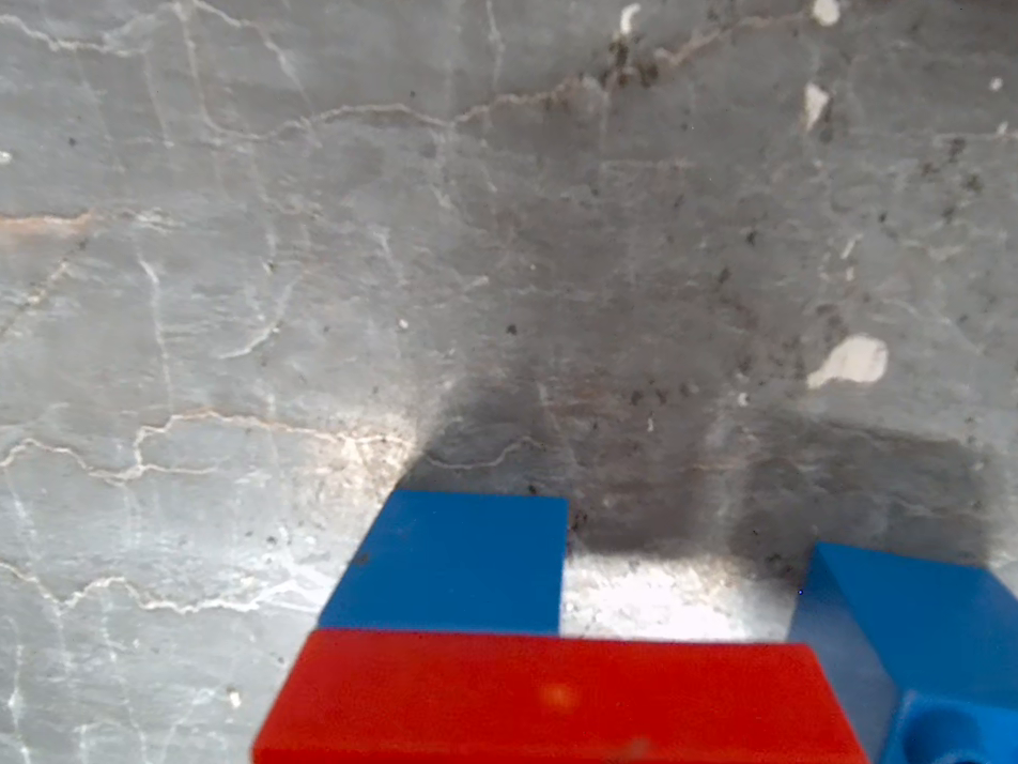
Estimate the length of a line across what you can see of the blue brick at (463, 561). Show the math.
True size: about 3.2 cm
Opposite edges: (353, 559), (564, 564)
Size in pixels = sqrt((564 - 353)^2 + (564 - 559)^2) = 211 px
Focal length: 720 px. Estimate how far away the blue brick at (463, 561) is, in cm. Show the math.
Depth = focal length * true size / size in pixels = 720 * 3.2 / 211 = 10.9 cm
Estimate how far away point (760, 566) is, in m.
0.129
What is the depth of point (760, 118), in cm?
10.8
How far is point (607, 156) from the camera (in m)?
0.111
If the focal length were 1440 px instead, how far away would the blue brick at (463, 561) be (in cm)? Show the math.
Depth = focal length * true size / size in pixels = 1440 * 3.2 / 211 = 21.8 cm
